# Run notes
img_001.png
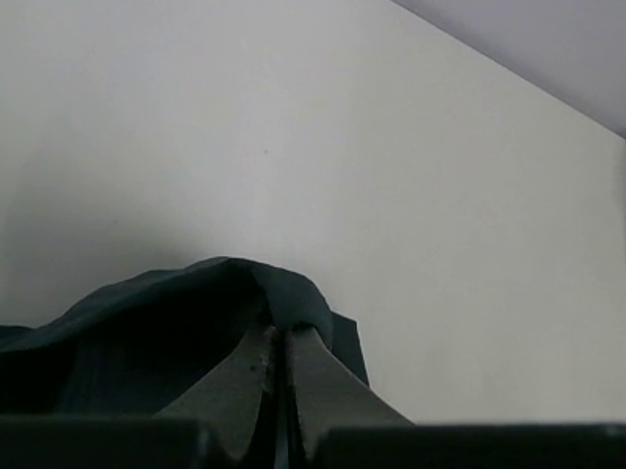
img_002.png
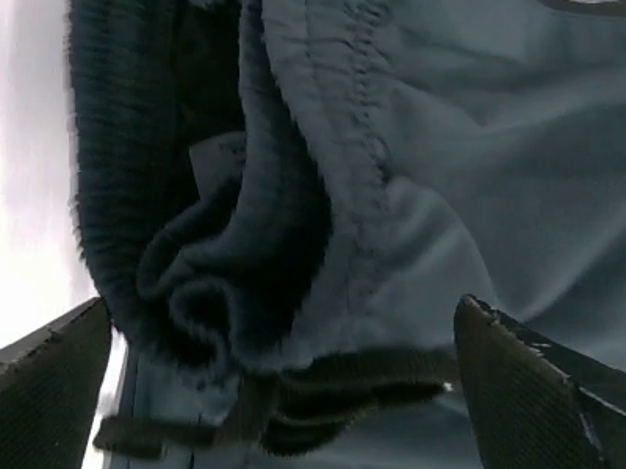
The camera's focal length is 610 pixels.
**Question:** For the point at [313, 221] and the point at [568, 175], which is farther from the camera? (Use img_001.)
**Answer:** The point at [568, 175]

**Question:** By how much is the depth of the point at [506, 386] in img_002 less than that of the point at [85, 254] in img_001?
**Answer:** 32.1 centimeters

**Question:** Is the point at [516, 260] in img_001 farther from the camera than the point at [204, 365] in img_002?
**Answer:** Yes

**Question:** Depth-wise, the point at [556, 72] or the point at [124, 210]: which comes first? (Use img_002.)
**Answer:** The point at [124, 210]

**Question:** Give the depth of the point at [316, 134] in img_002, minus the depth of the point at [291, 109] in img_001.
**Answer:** -40.3 centimeters

